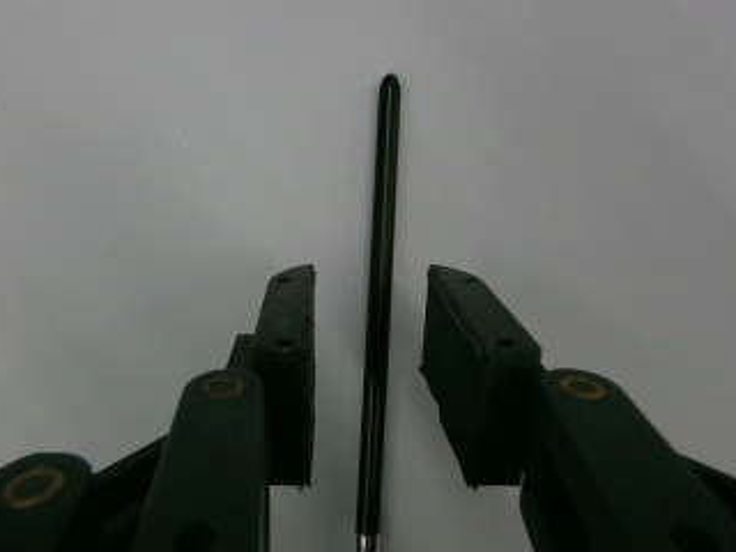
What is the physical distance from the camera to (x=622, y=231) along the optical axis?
0.137 m

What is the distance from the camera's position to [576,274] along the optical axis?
13.5cm

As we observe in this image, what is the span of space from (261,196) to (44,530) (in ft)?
0.309

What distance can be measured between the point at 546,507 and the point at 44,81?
15.0cm

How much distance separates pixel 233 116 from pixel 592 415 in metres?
0.109

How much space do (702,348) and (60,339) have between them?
166mm

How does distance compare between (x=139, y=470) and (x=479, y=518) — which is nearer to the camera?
(x=139, y=470)

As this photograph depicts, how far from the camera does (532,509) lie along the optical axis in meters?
0.073

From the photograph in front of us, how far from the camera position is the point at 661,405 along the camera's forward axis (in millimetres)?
134

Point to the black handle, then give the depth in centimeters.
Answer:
(378, 286), 12.9 centimeters

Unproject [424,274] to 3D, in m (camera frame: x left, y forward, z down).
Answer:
(-0.014, 0.131, 0.000)

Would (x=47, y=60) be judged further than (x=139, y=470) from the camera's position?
Yes

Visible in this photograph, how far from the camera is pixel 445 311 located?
0.089 metres

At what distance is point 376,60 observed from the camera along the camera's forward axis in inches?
5.32

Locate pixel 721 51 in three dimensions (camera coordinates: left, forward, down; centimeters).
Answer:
(-9.6, 14.3, -6.1)

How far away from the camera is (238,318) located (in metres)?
0.126

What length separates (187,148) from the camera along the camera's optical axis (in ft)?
0.422

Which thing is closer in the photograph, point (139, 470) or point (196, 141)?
point (139, 470)
